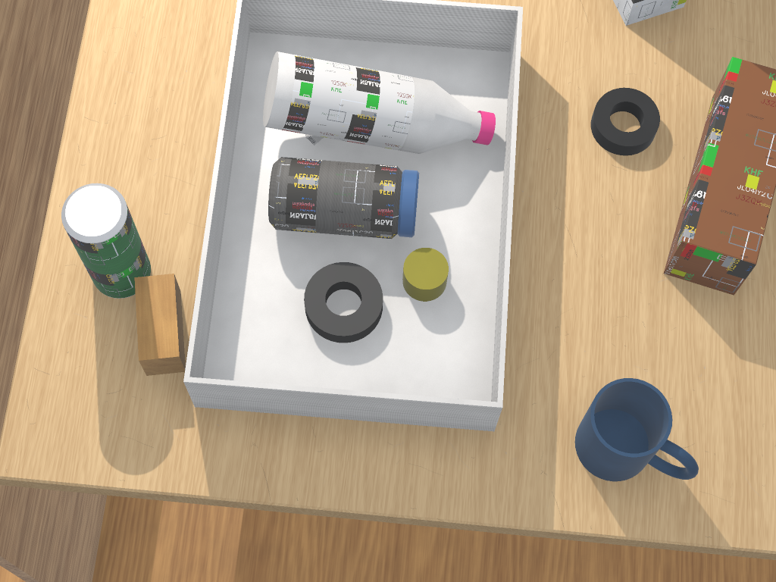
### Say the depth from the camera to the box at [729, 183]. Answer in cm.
~115.3 cm

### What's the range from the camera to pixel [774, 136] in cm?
~117.0 cm

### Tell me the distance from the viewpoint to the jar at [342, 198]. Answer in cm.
~115.3 cm

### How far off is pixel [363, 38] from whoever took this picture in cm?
~127.7 cm

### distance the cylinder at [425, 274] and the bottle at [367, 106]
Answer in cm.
~15.6 cm

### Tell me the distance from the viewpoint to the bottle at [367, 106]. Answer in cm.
~116.9 cm

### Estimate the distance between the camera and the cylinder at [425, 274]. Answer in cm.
~116.4 cm

